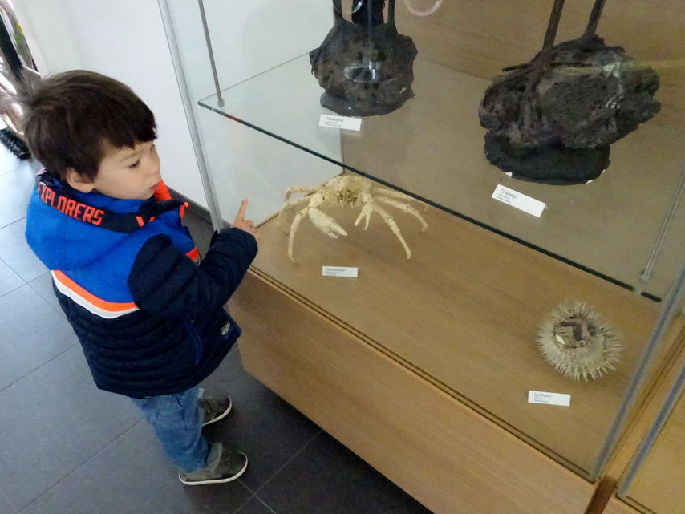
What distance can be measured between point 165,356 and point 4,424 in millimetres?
962

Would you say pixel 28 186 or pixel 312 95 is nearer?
pixel 312 95

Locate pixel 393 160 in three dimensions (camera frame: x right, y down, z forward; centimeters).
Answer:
(9, -18, 101)

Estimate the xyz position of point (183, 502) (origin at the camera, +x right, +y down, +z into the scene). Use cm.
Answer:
(-44, 68, 149)

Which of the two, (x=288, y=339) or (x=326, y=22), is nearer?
(x=326, y=22)

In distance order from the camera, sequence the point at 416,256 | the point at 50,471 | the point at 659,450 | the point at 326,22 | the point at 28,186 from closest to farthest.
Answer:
the point at 659,450 < the point at 326,22 < the point at 416,256 < the point at 50,471 < the point at 28,186

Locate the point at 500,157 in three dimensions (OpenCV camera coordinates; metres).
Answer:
(0.27, -0.17, 0.92)

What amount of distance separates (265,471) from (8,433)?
2.73 feet

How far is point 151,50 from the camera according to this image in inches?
80.2

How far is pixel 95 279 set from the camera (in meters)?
1.01

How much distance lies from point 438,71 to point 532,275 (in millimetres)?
503

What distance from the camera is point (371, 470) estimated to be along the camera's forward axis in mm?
1534

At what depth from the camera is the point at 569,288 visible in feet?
3.95

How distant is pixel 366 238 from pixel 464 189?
51 centimetres

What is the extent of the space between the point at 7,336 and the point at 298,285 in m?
1.37

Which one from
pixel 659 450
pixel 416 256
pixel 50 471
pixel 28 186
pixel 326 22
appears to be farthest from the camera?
pixel 28 186

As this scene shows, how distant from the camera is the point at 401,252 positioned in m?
1.36

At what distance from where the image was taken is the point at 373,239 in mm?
1407

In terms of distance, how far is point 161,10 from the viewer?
114 centimetres

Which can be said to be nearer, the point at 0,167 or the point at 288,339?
the point at 288,339

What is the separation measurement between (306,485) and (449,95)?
3.58 feet

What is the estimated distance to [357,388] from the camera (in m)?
1.27

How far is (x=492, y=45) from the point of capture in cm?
105
